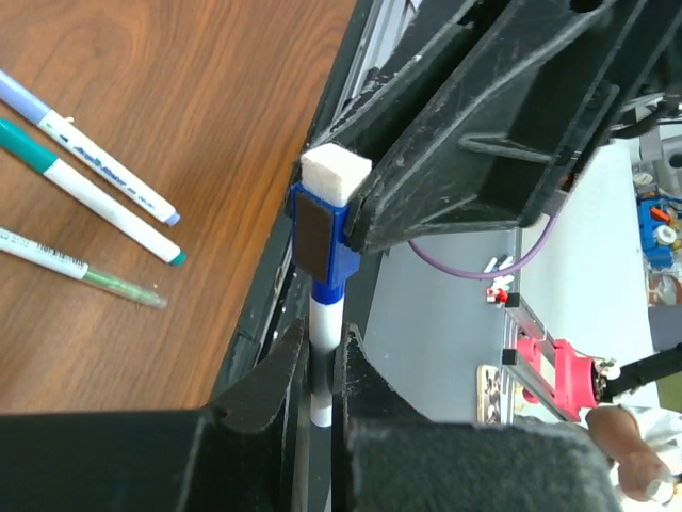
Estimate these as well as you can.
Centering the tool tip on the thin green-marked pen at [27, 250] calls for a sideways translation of 15.9 cm left.
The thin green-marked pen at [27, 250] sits 21.4 cm from the camera.
